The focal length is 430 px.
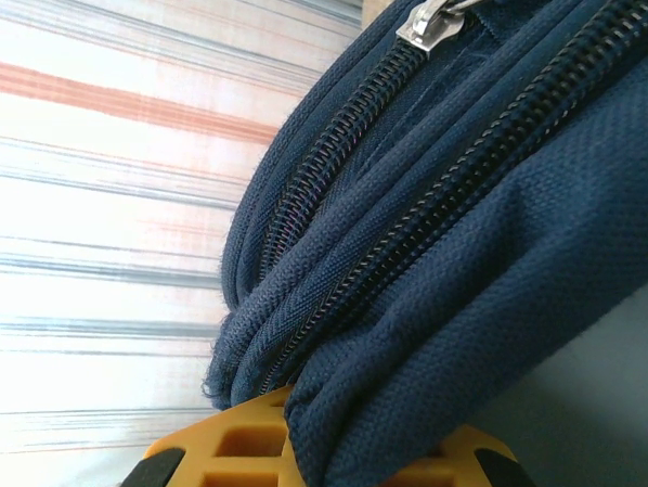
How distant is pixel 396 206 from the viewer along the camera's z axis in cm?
6.7

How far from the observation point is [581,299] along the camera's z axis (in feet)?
0.171

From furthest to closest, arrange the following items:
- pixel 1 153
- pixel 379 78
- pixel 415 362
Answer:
pixel 1 153, pixel 379 78, pixel 415 362

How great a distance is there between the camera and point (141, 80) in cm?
57.3

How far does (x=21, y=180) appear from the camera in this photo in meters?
0.521

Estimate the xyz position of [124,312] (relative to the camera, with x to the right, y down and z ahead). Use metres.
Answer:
(-0.265, 0.092, 0.564)

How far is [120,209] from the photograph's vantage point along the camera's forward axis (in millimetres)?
565

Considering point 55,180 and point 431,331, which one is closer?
point 431,331

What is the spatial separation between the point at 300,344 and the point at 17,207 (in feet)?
1.909

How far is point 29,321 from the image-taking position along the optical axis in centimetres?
52.4

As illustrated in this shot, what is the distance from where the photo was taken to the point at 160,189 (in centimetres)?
58.5

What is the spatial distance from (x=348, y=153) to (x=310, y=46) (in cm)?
64.9

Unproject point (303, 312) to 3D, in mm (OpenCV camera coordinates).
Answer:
(-3, 12, 73)

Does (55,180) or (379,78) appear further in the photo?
(55,180)

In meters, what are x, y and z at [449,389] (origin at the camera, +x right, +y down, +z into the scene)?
(0.016, 0.019, 0.055)

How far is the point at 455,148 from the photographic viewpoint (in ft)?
0.214

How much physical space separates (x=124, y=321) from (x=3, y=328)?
0.133m

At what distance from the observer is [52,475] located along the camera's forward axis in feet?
1.745

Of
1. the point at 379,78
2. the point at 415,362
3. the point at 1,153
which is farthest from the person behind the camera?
the point at 1,153

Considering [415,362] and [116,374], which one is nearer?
[415,362]

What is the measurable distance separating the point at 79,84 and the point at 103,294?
27.2 centimetres

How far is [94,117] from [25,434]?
0.404 m
